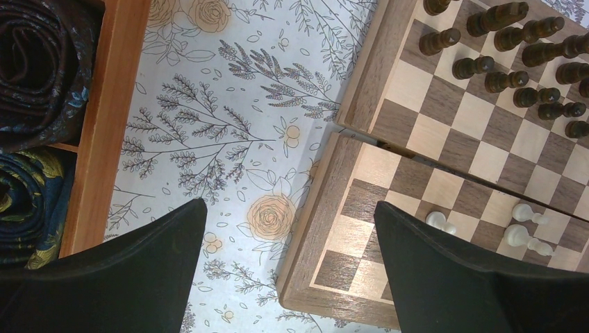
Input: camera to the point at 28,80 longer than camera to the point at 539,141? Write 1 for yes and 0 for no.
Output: 0
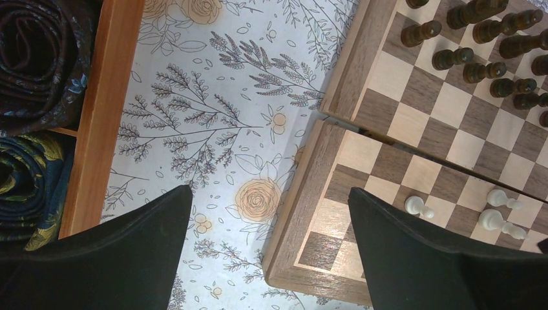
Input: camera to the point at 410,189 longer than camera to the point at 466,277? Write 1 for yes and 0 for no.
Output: 1
